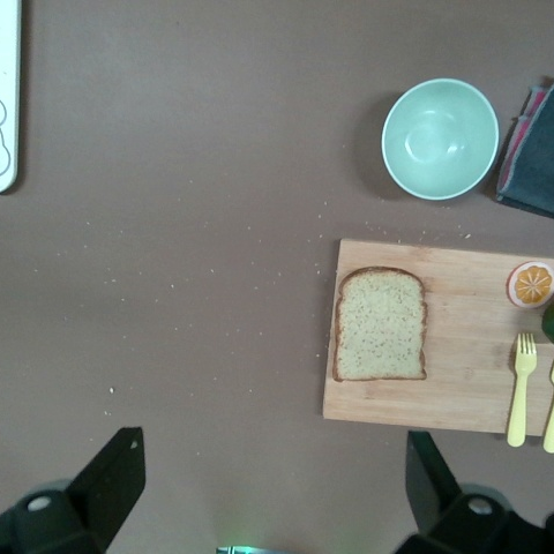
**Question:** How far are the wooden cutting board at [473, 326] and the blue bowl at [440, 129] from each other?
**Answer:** Roughly 23.8 centimetres in a straight line.

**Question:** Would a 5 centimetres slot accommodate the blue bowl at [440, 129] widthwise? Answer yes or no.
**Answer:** no

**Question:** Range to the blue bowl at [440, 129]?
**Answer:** Estimated at 49.3 centimetres.

